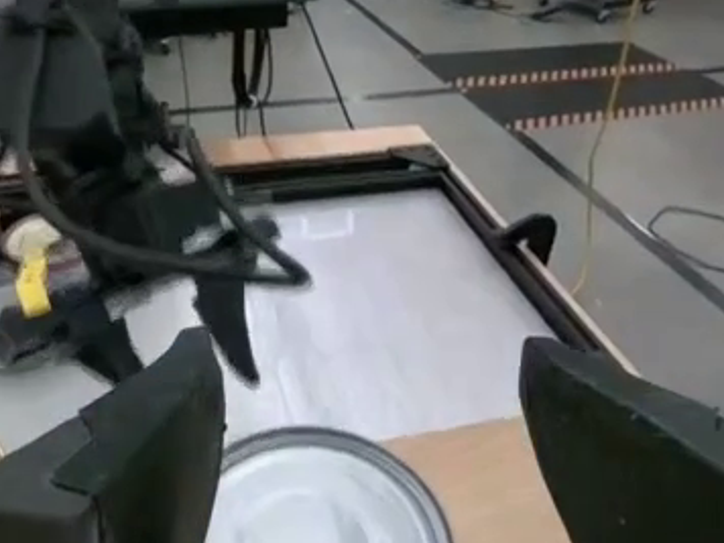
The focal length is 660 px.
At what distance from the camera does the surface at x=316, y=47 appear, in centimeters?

I'd say 395.7 cm.

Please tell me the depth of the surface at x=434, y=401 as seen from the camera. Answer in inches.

Roughly 21.2 in from the viewpoint.

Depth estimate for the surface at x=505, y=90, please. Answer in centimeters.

360.6 cm, roughly.

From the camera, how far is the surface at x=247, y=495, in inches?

That's 8.1 in.

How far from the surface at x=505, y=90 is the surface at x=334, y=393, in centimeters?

Somewhere around 335.2 cm.

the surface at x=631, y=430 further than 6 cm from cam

yep

